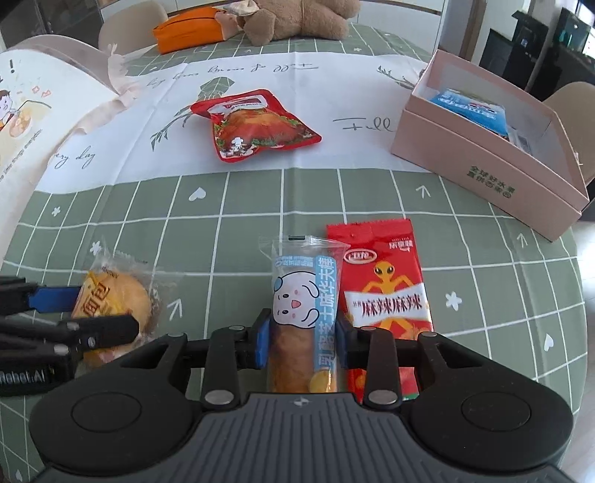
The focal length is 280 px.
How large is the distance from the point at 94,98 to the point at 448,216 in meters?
0.478

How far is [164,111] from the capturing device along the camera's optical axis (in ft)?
0.969

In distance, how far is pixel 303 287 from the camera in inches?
4.77

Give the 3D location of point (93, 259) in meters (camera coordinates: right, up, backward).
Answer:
(-0.179, -0.007, -0.192)

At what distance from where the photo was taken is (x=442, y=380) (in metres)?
0.057

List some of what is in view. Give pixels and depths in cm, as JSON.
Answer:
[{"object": "open pink cardboard box", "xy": [479, 148], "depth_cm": 18.4}, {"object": "blue packet", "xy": [470, 108], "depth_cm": 22.3}, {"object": "brown plush bear", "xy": [297, 16], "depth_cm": 36.6}, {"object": "desk", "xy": [483, 282], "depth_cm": 18.0}, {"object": "orange pouch", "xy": [185, 26], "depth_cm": 37.7}]

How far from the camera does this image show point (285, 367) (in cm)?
11.5

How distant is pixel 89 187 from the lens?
235 mm

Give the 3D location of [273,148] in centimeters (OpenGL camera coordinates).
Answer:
(-2.4, 9.0, -23.1)

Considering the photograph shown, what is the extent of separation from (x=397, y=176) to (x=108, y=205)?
27.3 centimetres

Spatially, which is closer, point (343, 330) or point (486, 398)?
point (486, 398)

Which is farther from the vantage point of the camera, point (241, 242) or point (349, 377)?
point (241, 242)

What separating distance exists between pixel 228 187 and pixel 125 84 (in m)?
0.319

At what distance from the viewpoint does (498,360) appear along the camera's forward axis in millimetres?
150

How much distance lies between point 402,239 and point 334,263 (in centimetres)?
7.8

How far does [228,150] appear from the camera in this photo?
0.728ft

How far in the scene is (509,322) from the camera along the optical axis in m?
0.163

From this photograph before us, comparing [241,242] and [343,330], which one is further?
[241,242]
